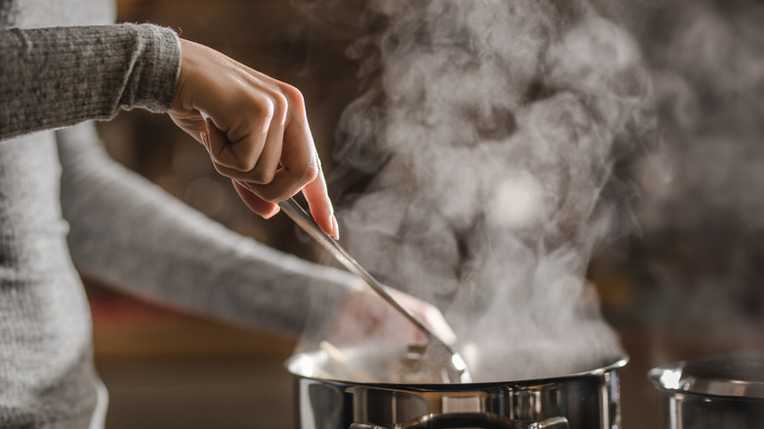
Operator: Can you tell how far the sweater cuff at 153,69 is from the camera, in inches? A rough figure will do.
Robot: 29 inches.
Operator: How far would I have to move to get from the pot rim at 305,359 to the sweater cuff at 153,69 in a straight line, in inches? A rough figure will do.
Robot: I get 11 inches.
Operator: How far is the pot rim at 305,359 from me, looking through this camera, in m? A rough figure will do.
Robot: It's about 0.85 meters away.
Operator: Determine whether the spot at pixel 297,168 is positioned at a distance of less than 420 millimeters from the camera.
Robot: no
